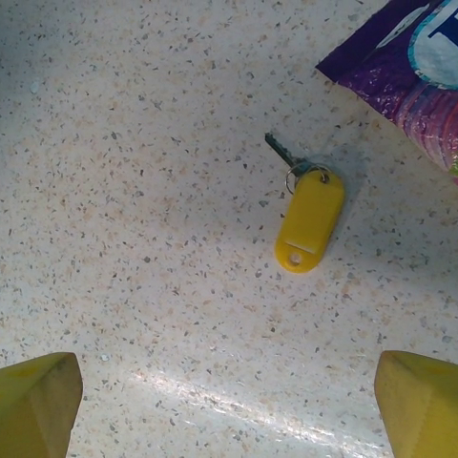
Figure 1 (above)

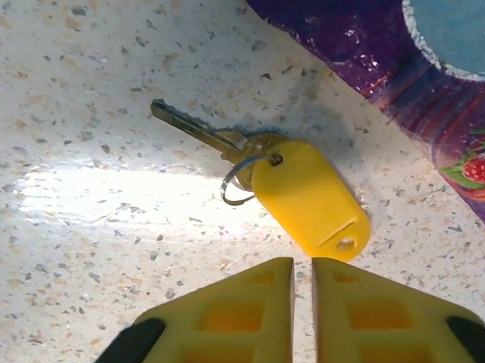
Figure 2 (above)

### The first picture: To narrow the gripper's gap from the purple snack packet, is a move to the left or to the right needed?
right

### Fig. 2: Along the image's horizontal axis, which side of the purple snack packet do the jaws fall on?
left

